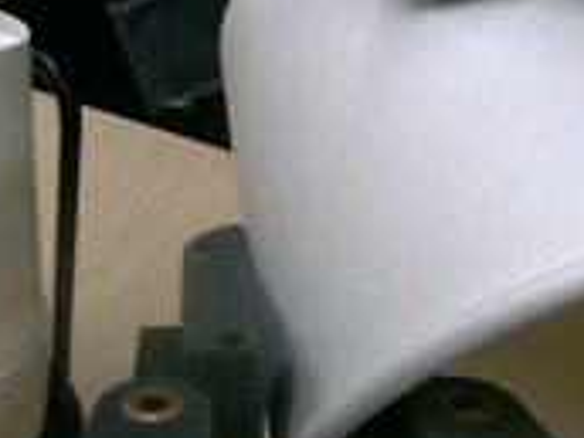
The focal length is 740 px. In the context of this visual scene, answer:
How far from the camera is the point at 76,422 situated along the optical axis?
248 mm

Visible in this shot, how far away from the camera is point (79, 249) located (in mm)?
372

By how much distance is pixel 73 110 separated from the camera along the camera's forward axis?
0.682 ft

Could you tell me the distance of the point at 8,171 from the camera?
0.181 m

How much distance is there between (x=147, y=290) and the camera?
13.88 inches

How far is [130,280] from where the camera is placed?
14.07 inches

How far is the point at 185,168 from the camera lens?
19.51 inches

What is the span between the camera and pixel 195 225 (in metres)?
0.425

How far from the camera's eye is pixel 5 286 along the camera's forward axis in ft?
0.633
